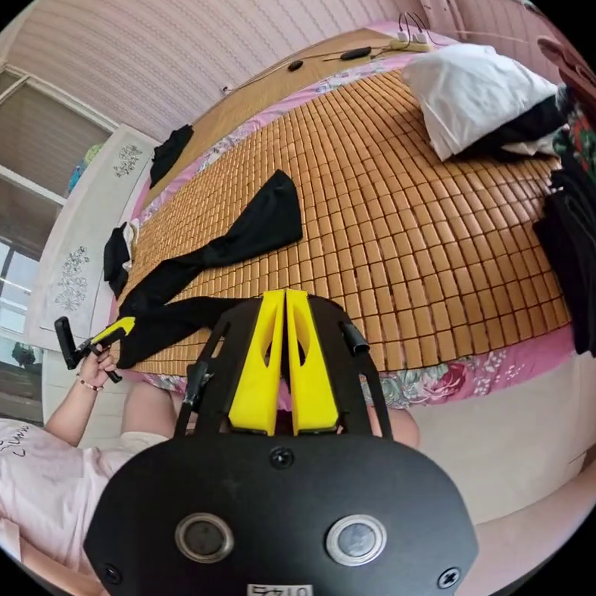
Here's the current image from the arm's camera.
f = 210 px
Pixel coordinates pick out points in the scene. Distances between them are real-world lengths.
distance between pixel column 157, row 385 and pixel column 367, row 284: 78.7 cm
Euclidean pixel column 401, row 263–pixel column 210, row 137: 132.7 cm
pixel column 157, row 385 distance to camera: 65.3 cm
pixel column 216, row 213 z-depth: 66.6 cm
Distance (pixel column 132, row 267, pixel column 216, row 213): 77.0 cm
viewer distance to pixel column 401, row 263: 33.9 cm
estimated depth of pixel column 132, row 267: 100.6 cm
